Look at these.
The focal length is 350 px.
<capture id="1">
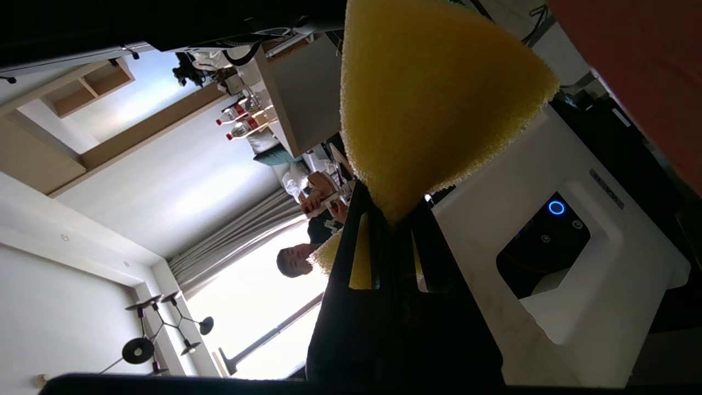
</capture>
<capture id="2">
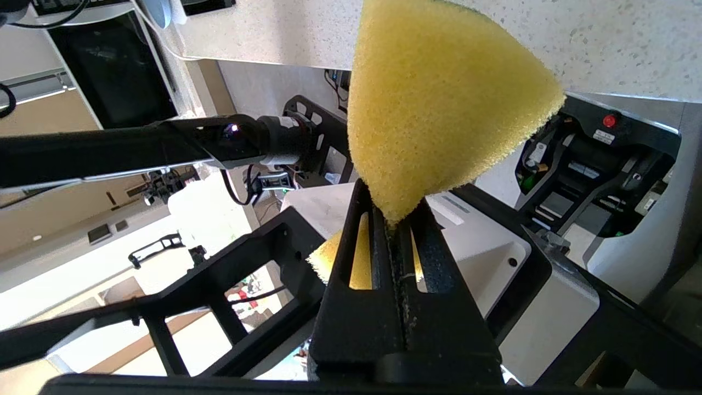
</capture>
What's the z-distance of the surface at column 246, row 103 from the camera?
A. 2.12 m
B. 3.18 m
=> B.
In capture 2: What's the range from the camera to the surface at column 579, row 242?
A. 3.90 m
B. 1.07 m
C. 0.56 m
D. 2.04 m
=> B.
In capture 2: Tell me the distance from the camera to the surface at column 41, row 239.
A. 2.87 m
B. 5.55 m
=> A.
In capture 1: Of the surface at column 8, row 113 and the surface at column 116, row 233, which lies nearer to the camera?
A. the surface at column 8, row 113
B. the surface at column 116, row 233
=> A.
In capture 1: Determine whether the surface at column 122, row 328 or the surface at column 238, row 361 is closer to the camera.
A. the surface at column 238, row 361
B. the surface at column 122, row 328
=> B.
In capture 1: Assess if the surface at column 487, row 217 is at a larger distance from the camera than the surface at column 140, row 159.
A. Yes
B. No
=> B.
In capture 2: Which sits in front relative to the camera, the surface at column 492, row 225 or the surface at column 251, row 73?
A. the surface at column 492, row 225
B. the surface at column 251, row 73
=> A.
